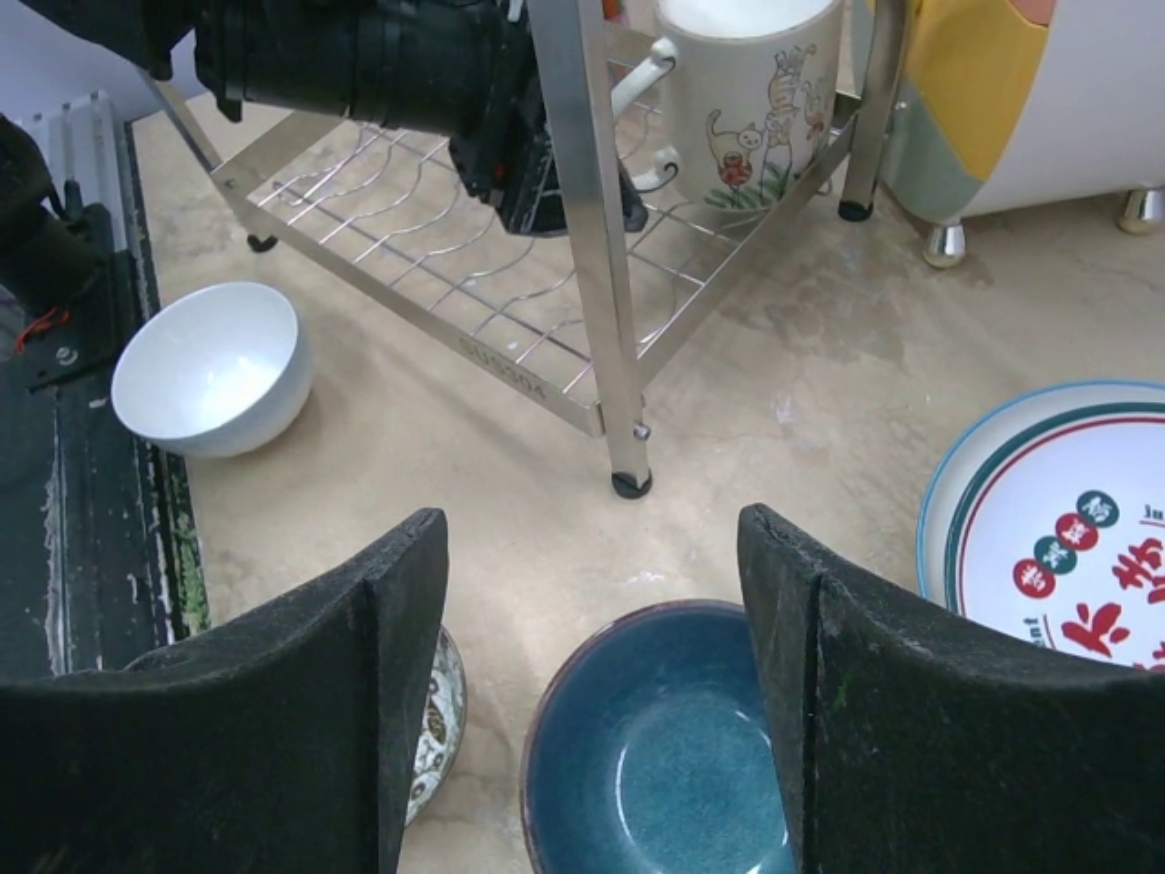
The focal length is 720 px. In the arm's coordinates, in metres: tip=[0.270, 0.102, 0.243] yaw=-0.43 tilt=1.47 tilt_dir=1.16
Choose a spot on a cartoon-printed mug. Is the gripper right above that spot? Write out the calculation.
Cartoon-printed mug: at (747, 68)
Where the gripper would land: (665, 734)
Offset right in the image: about 0.068 m
Offset up in the image: about 0.292 m
Image right, in the arm's axes = (cos(yaw), sin(yaw)) = (cos(-0.43), sin(-0.43)) = (0.909, -0.417)
Image up, in the arm's axes = (-sin(yaw), cos(yaw)) = (0.417, 0.909)
Move = offset right * image right + offset up * image up = 0.068 * (0.909, -0.417) + 0.292 * (0.417, 0.909) = (0.184, 0.237) m
Target = tip + move = (0.270, 0.102) + (0.184, 0.237) = (0.454, 0.339) m
Length of the move = sqrt(0.184^2 + 0.237^2) = 0.300 m
Lined up (within 0.02 m)? 0.300 >= 0.02, so no
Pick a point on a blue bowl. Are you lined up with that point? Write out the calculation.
Blue bowl: at (648, 774)
Where the gripper would land: (665, 734)
Offset right in the image: about -0.009 m
Offset up in the image: about -0.017 m
Image right, in the arm's axes = (cos(yaw), sin(yaw)) = (cos(-0.43), sin(-0.43)) = (0.909, -0.417)
Image up, in the arm's axes = (-sin(yaw), cos(yaw)) = (0.417, 0.909)
Move = offset right * image right + offset up * image up = -0.009 * (0.909, -0.417) + (-0.017) * (0.417, 0.909) = (-0.015, -0.012) m
Target = tip + move = (0.270, 0.102) + (-0.015, -0.012) = (0.255, 0.090) m
Length of the move = sqrt((-0.015)^2 + (-0.012)^2) = 0.019 m
Lined up (within 0.02 m)? 0.019 < 0.02, so yes
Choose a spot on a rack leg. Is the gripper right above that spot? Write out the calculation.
Rack leg: at (565, 71)
Where the gripper would land: (665, 734)
Offset right in the image: about -0.004 m
Offset up in the image: about 0.130 m
Image right, in the arm's axes = (cos(yaw), sin(yaw)) = (cos(-0.43), sin(-0.43)) = (0.909, -0.417)
Image up, in the arm's axes = (-sin(yaw), cos(yaw)) = (0.417, 0.909)
Move = offset right * image right + offset up * image up = -0.004 * (0.909, -0.417) + 0.130 * (0.417, 0.909) = (0.051, 0.120) m
Target = tip + move = (0.270, 0.102) + (0.051, 0.120) = (0.321, 0.222) m
Length of the move = sqrt(0.051^2 + 0.120^2) = 0.130 m
Lined up (within 0.02 m)? 0.130 >= 0.02, so no
